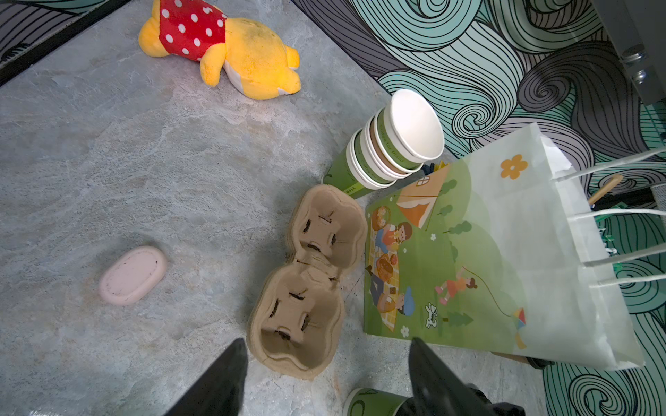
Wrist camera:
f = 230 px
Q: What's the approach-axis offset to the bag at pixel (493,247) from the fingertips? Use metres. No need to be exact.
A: 0.14
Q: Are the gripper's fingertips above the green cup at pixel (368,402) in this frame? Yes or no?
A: Yes.
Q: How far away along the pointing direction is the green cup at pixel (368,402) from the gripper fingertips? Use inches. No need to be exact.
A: 4
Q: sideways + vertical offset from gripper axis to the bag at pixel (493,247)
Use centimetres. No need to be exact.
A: 18 to the right; 5 down
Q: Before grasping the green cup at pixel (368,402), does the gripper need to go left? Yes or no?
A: No.
